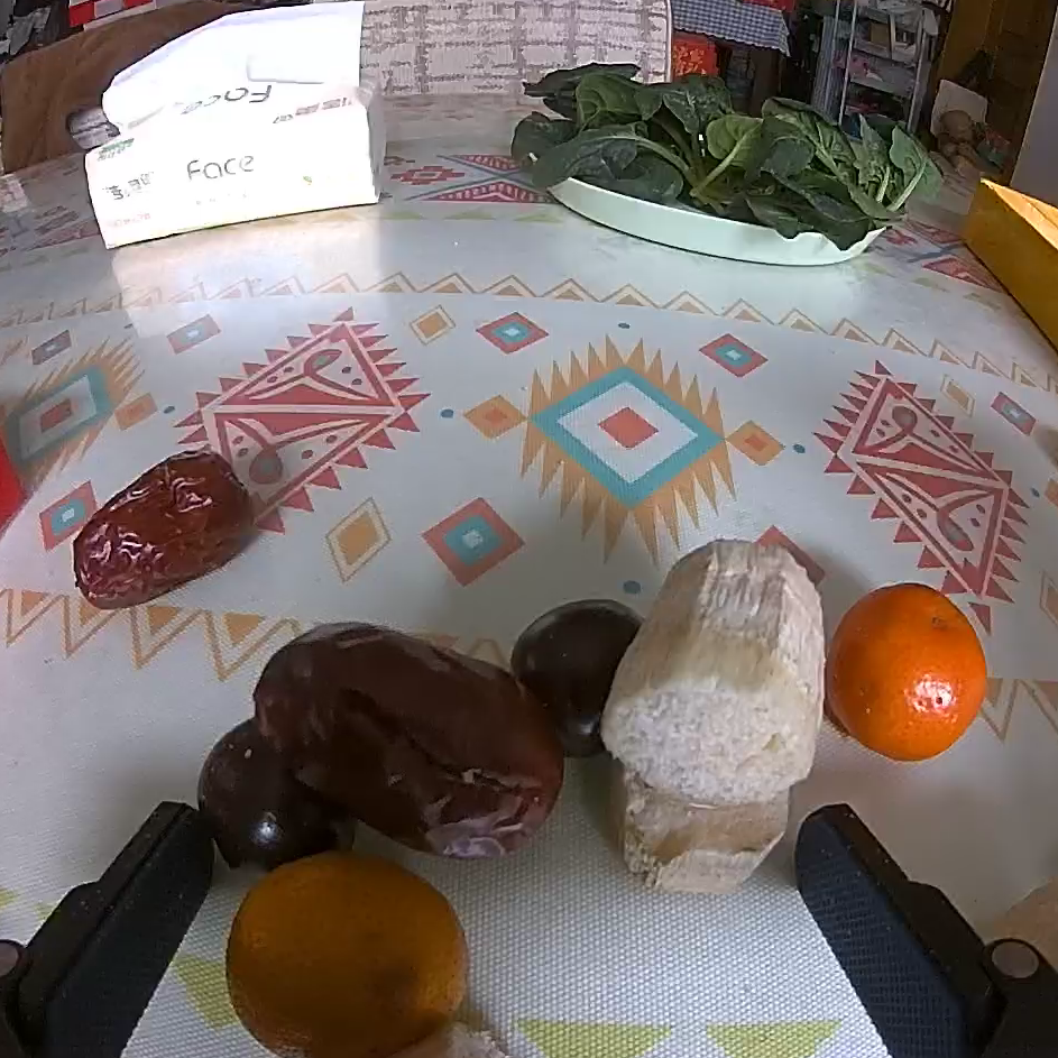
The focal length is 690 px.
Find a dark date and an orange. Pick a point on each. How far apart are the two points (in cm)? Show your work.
Dark date: at (425, 742), depth ≈ 8.5 cm
Orange: at (343, 964), depth ≈ 7.3 cm
Difference across the image ≈ 2.7 cm
Depth difference = 8.5 - 7.3 = 1.2 cm
Distance = sqrt(difference across the image^2 + depth difference^2) = sqrt(2.7^2 + 1.2^2) = 3.0 cm
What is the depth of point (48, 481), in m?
0.167
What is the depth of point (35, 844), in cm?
10.7
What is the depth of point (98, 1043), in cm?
6.2
